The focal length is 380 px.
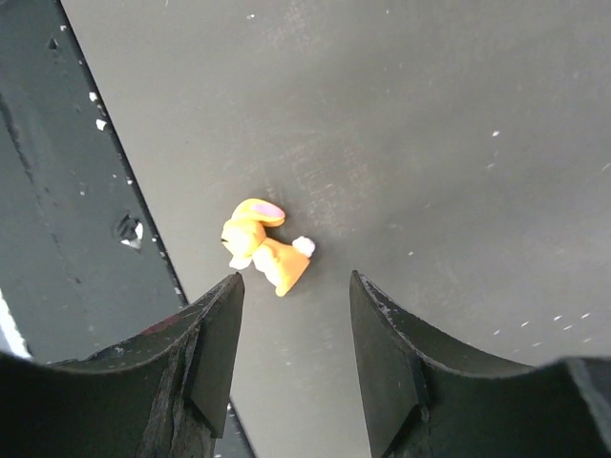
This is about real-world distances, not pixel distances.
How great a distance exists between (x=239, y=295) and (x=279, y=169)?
8.8 cm

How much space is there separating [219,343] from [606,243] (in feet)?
0.622

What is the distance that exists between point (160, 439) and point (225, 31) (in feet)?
0.669

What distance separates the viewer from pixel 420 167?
19.3 centimetres

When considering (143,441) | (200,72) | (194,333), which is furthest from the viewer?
(200,72)

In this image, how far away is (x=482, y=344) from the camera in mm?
196

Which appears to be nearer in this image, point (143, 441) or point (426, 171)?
point (143, 441)

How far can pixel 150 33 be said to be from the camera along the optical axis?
21.3 cm

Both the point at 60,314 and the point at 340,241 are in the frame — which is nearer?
the point at 340,241

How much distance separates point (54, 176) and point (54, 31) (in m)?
0.086

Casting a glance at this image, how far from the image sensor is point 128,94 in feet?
0.716

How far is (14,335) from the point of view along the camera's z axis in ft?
0.792

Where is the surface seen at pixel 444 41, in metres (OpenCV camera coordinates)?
(0.070, -0.095, 0.185)

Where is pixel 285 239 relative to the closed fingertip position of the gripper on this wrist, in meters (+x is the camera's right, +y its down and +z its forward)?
(-0.007, -0.016, 0.061)

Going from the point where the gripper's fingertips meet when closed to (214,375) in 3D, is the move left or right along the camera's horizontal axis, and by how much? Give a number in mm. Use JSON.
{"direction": "left", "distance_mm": 21}

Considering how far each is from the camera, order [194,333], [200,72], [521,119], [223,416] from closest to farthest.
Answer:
[194,333] → [223,416] → [521,119] → [200,72]

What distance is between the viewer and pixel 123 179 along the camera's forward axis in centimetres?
22.2

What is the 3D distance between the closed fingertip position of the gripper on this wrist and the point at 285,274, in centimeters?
4.0

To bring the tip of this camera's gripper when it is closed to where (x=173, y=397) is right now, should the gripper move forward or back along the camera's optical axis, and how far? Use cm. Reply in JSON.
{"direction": "back", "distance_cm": 8.1}

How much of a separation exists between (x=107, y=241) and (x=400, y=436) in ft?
0.681

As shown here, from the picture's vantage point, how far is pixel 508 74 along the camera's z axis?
0.182m

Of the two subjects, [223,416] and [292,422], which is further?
[292,422]

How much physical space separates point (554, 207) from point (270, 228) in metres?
0.146

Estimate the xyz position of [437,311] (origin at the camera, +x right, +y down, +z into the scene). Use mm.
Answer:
(70, 42, 199)

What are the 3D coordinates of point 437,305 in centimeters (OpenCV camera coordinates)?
(7.0, 3.9, 19.8)

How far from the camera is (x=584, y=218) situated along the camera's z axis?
0.596 feet

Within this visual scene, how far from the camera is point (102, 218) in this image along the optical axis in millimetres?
225
